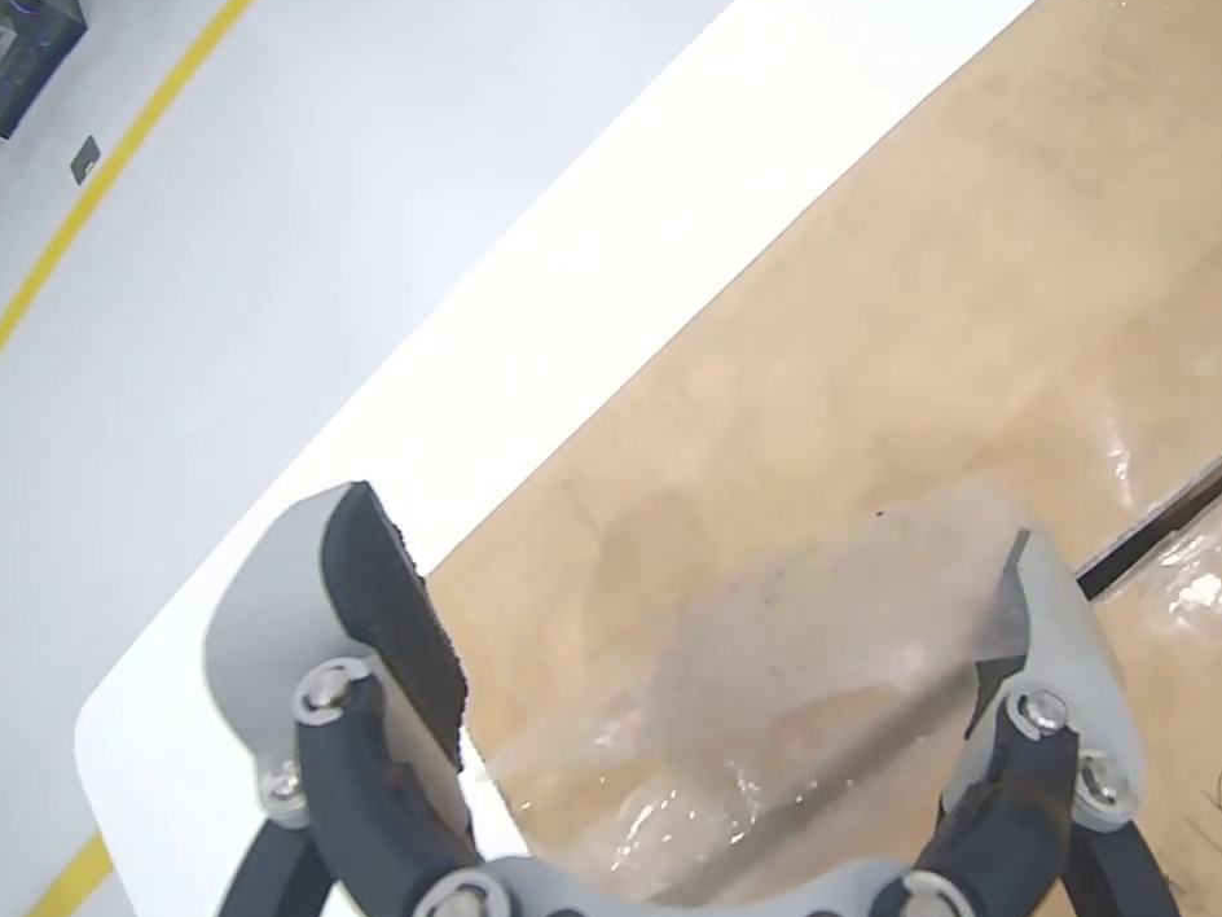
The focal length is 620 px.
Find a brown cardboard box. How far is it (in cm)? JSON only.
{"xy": [1192, 184], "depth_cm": 14.6}
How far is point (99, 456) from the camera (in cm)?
140.1
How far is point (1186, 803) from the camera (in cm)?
14.0
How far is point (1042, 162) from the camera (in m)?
0.158
